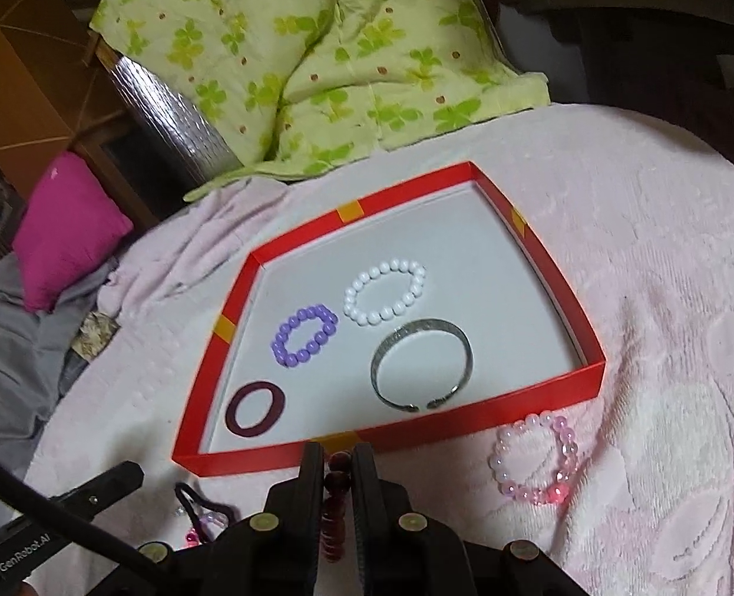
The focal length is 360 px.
> Which is more close to camera, point <273, 450> or point <301, 217>?
1) point <301, 217>
2) point <273, 450>
2) point <273, 450>
> Judging by depth only, is point <171, 423> nearer to the viewer than point <165, 567>?
1) No
2) Yes
1) No
> How far is point <270, 149> from where the picture was taken?
1) 88.2 cm
2) 42.3 cm
1) 88.2 cm
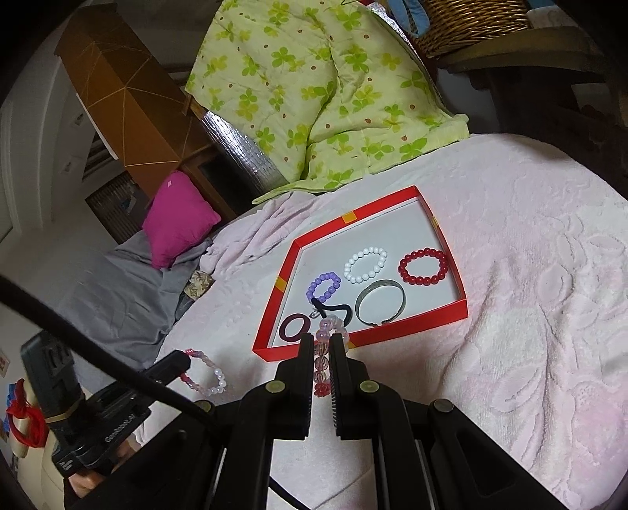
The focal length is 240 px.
> Which is more close to camera, point <382, 292> or point <461, 393>?
1) point <461, 393>
2) point <382, 292>
1) point <461, 393>
> Judging by depth only, is point <475, 356> nearer to the viewer than point <334, 207>?
1) No
2) Yes
2) Yes
> How far is point <241, 412> from where the picture was taken?
1) 6.3 cm
2) 9.0 cm
1) 6.3 cm
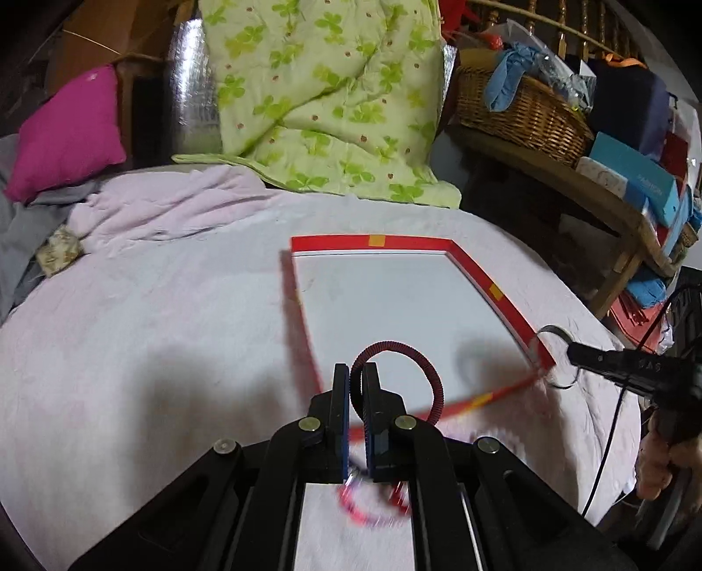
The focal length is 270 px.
> Which is more close to camera, point <285, 388> or point <338, 105>?
1) point <285, 388>
2) point <338, 105>
1) point <285, 388>
> Judging by depth only, is point <155, 308> nearer to the viewer than point <302, 458>?
1) No
2) Yes
1) No
> How far is point <201, 372> from where the picture was taken?
1) 21.2 cm
2) 6.9 cm
3) 37.2 cm
4) 12.1 cm
1) 21.2 cm
